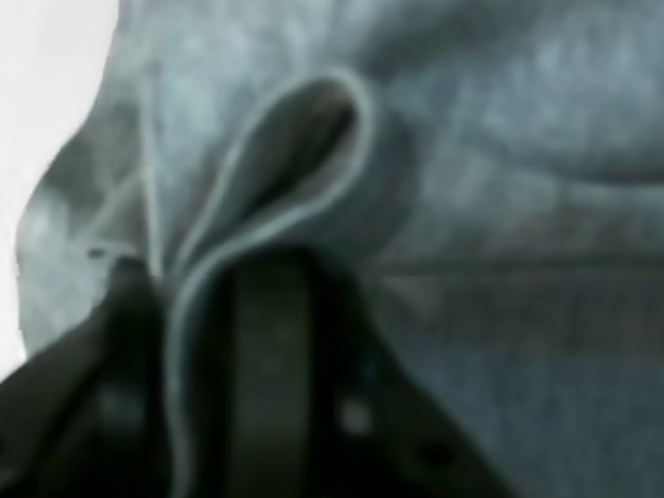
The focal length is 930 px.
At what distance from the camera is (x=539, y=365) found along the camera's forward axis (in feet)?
0.549

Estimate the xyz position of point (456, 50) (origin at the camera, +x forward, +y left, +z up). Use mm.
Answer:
(158, -19, 32)

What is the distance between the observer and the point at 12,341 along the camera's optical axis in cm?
20.5

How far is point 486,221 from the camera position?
15.8cm

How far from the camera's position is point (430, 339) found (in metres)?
0.165

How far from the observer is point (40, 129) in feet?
0.647

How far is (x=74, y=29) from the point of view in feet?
0.635

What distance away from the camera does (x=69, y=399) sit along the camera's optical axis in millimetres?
90

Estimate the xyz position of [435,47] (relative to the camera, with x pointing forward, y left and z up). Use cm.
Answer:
(15.6, -1.6, 3.2)

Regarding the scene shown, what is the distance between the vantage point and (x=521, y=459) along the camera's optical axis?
6.56 inches

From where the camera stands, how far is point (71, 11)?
19.3 centimetres
